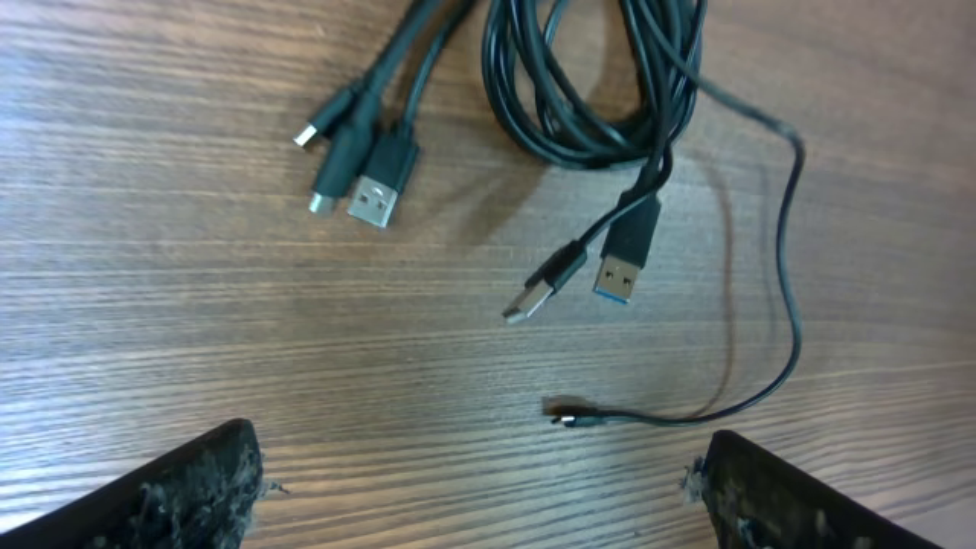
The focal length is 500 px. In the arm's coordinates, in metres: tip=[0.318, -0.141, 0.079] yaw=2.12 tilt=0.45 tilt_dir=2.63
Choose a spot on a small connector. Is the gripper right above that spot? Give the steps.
Small connector: at (388, 168)
Spot straight below the gripper: (386, 311)
Error right in the image: about -0.001 m
Error up in the image: about 0.051 m
Image right, in the arm's axes = (cos(yaw), sin(yaw)) = (cos(2.12), sin(2.12)) = (-0.522, 0.853)
Image up, in the arm's axes = (-sin(yaw), cos(yaw)) = (-0.853, -0.522)
Move = error right * image right + error up * image up = -0.001 * (-0.522, 0.853) + 0.051 * (-0.853, -0.522) = (-0.043, -0.027) m
Goal = tip + move = (0.318, -0.141) + (-0.043, -0.027) = (0.275, -0.168) m
Length of the move = sqrt((-0.043)^2 + (-0.027)^2) = 0.051 m
Lined up (within 0.02 m)? 0.051 >= 0.02, so no
